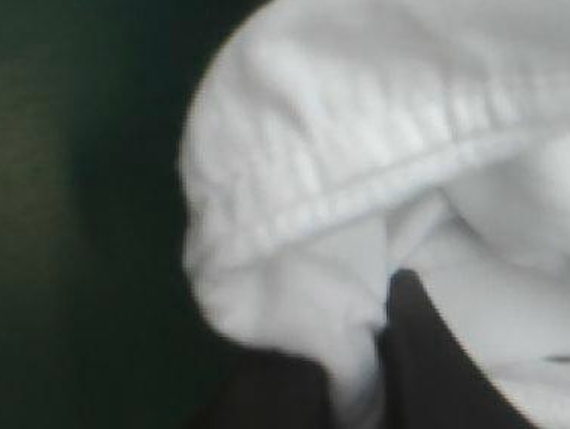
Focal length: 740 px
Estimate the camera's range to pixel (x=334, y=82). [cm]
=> about 10.3 centimeters
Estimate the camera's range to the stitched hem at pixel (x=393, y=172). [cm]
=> about 10.4 centimeters
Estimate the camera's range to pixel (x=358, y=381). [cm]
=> about 9.5 centimeters
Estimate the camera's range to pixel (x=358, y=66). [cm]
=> about 10.3 centimeters
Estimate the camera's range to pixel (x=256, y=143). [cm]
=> about 10.4 centimeters
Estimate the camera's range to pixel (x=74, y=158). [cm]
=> about 13.1 centimeters
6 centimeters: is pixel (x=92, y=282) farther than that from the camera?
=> yes
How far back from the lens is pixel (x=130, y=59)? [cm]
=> about 12.4 centimeters
